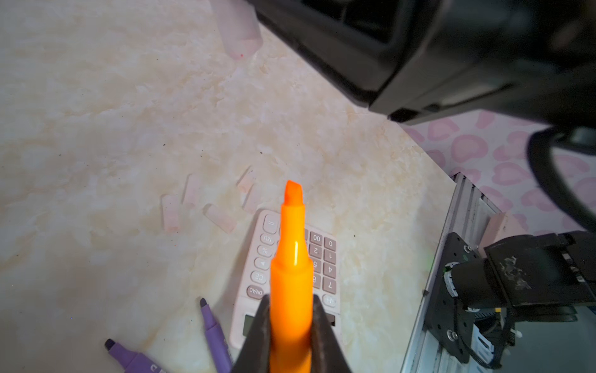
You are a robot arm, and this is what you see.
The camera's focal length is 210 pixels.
dist the point at <499, 281> to the point at <264, 115> (centimetres) = 40.0
est. distance the point at <326, 342> to the point at <58, 100> (centimetres) = 36.7
the point at <58, 100> distance from lens (centimetres) = 23.7
more remote of the point at <46, 232> and the point at <499, 281> = point at <499, 281>
estimated depth of the point at <131, 194> (centimetres) = 22.7
the point at <129, 240> distance to camera (centimetres) = 20.7
depth at the point at <264, 115> (centimetres) = 36.6
